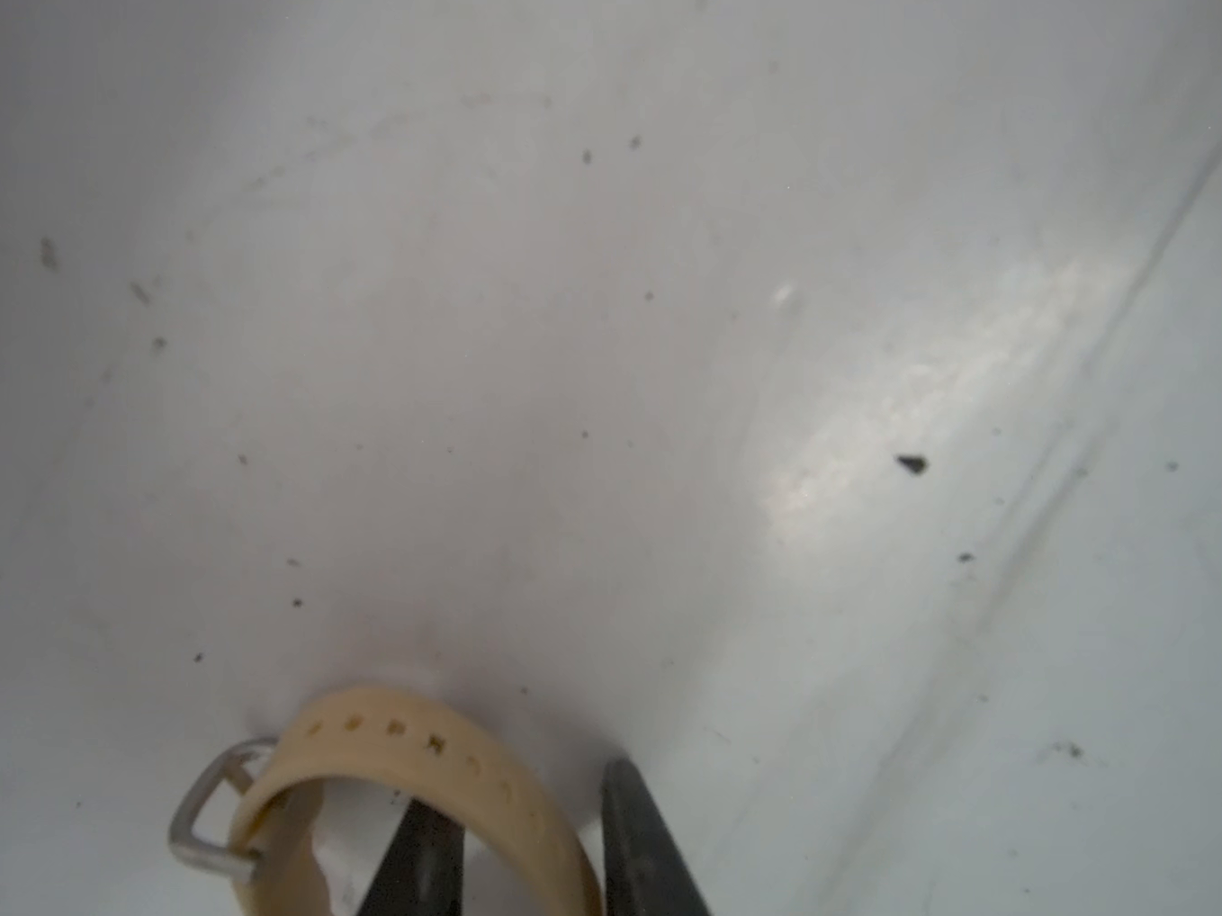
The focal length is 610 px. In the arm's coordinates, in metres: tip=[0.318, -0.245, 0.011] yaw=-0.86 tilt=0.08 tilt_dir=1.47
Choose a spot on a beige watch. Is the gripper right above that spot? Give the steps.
Beige watch: pixel (406, 729)
Going straight down, the gripper lands at: (551, 802)
Offset right in the image ≈ -0.021 m
Offset up in the image ≈ 0.019 m
Image right, in the arm's axes = (cos(yaw), sin(yaw)) = (cos(-0.86), sin(-0.86)) = (0.652, -0.758)
Image up, in the arm's axes = (-sin(yaw), cos(yaw)) = (0.758, 0.652)
Move = offset right * image right + offset up * image up = -0.021 * (0.652, -0.758) + 0.019 * (0.758, 0.652) = (0.001, 0.028) m
Goal = tip + move = (0.318, -0.245) + (0.001, 0.028) = (0.319, -0.217) m
Length of the move = sqrt(0.001^2 + 0.028^2) = 0.028 m
Lined up (within 0.02 m)? 0.028 >= 0.02, so no
